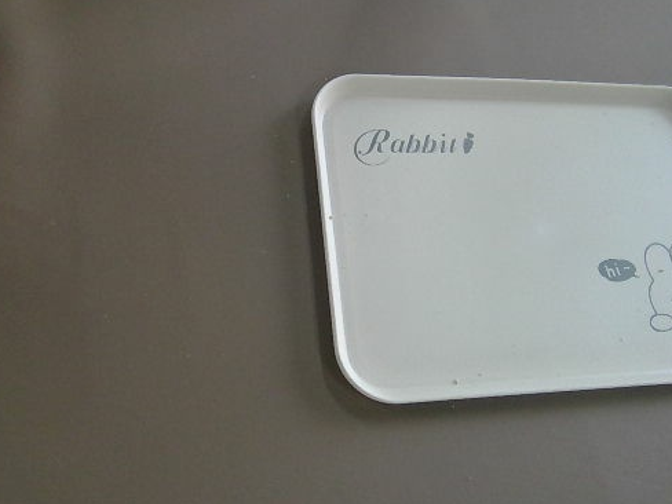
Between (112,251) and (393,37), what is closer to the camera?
(112,251)

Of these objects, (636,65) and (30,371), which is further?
(636,65)

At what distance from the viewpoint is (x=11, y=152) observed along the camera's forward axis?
38.0cm

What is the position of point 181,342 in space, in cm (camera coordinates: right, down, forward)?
(-8.8, 5.1, 36.1)

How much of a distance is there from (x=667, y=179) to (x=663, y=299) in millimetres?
95

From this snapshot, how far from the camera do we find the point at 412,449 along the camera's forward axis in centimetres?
36.7

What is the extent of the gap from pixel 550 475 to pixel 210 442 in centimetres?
20.0

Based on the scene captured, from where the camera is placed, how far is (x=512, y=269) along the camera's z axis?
423 mm

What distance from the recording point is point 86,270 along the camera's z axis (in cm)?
36.4

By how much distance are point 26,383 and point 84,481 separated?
6.1cm

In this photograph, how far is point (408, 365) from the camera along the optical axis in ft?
1.260

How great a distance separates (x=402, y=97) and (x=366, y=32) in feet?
0.191

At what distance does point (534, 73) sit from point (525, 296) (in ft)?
0.585

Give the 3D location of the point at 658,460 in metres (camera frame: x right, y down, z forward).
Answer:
(0.199, 0.129, 0.398)

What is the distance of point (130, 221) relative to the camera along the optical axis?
380mm

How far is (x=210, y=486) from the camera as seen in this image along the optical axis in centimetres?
33.7

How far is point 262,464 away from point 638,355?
0.251 m

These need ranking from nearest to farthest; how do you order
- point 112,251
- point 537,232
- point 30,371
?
point 30,371, point 112,251, point 537,232

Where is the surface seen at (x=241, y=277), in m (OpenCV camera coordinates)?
(-0.057, 0.015, 0.382)

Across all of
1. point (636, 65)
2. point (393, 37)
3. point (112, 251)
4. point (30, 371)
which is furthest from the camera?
point (636, 65)

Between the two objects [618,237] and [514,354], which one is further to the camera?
[618,237]

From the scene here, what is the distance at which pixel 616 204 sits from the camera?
0.460 meters

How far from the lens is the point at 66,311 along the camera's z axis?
1.161 ft
